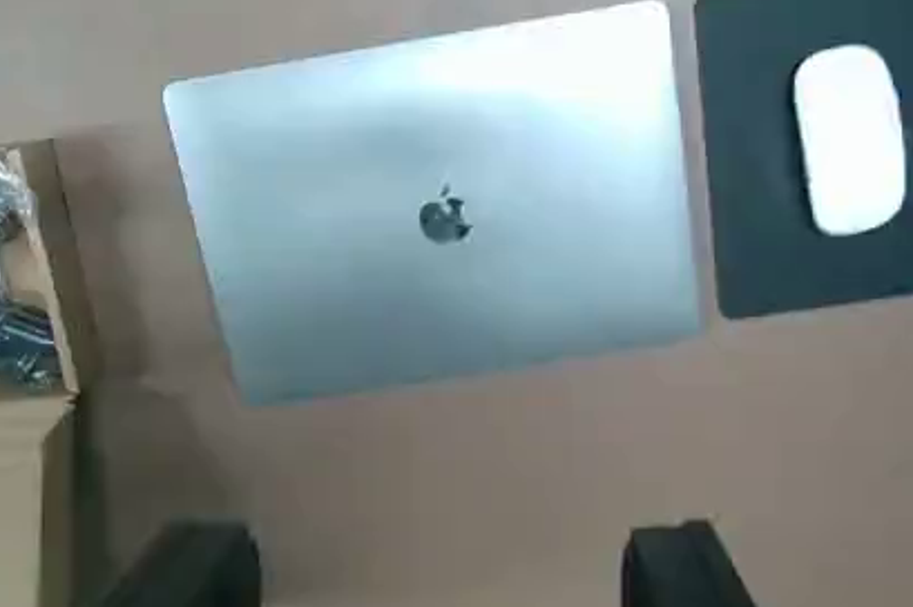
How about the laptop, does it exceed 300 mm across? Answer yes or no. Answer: No
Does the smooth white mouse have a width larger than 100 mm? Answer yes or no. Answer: No
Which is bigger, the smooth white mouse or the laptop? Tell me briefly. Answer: That's the laptop.
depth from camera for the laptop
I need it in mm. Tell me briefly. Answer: I'd estimate 538 mm.
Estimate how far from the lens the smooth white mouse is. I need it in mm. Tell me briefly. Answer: Estimated at 507 mm.
